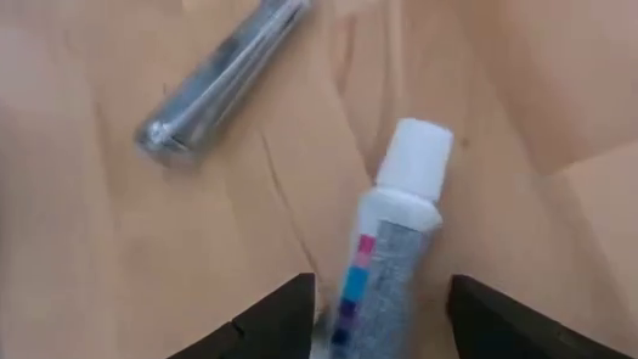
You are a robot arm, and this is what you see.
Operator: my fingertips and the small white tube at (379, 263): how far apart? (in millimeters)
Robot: approx. 13 mm
